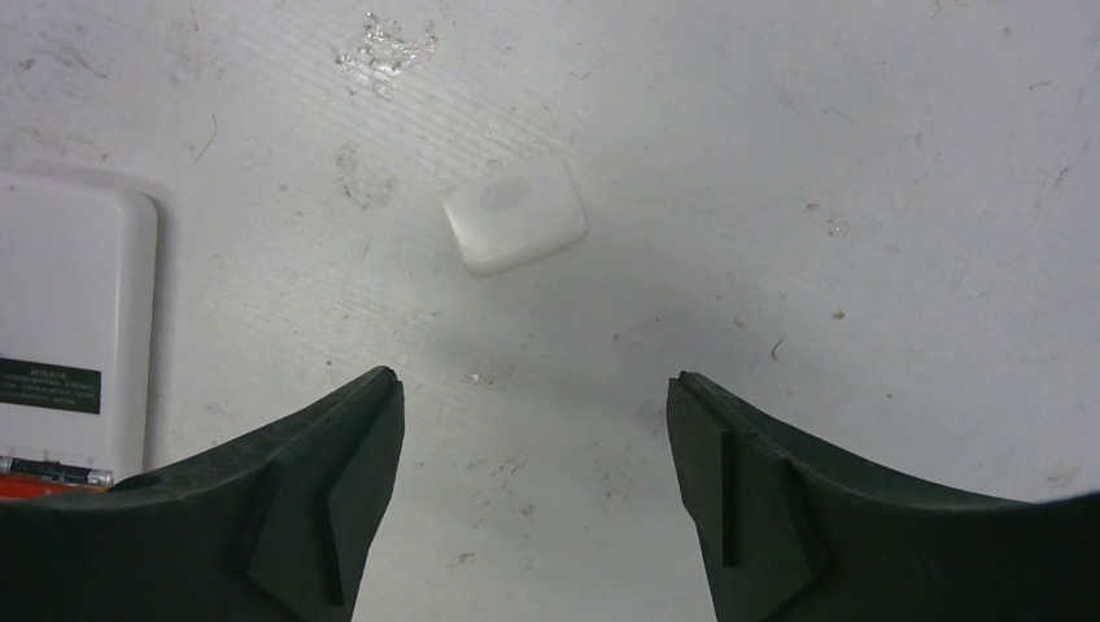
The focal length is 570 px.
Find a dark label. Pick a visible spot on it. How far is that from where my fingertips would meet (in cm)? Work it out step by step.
Where the fingertips would meet: pixel (534, 379), depth ≈ 14.9 cm
Dark label: pixel (39, 385), depth ≈ 20.0 cm
Forward = object depth − fingertip depth = 20.0 − 14.9 = 5.1 cm
Right of the fingertips ≈ -17.9 cm
Down from the fingertips ≈ 0.9 cm
Distance = √(forward² + right² + down²) = √(5.1² + (-17.9)² + 0.9²) = 18.6 cm
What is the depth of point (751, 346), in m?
0.228
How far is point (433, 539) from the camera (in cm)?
23.7
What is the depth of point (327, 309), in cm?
21.8
